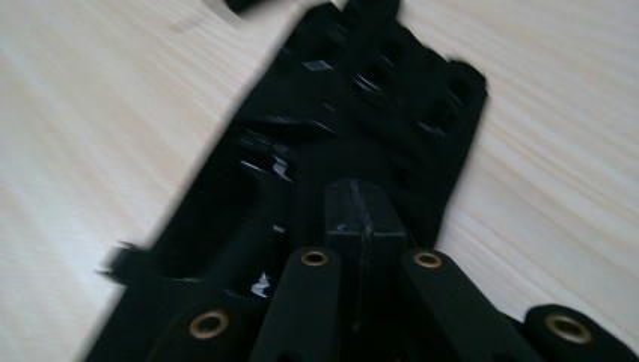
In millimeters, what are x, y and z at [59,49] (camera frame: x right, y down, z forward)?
(-133, -67, 167)

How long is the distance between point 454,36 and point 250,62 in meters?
0.104

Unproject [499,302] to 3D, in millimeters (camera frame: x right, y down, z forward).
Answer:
(67, 45, 120)

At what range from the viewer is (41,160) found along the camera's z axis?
14.3 centimetres

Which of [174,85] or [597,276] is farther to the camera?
[174,85]

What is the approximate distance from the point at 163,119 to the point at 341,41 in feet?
0.298

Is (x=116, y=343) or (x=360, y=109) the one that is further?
(x=360, y=109)

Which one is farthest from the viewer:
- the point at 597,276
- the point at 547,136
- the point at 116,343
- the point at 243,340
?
the point at 547,136

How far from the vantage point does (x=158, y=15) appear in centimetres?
17.4

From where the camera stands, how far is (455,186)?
0.132m

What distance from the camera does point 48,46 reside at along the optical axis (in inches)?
6.59

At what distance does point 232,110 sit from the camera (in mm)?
146

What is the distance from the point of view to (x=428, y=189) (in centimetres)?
11.6

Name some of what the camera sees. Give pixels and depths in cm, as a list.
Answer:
- black glove (317, 151): 12.6 cm

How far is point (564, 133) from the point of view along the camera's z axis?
145mm

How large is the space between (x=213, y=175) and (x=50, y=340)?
82 mm

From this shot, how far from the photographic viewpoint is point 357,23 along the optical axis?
0.161m

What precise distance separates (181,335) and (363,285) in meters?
0.039
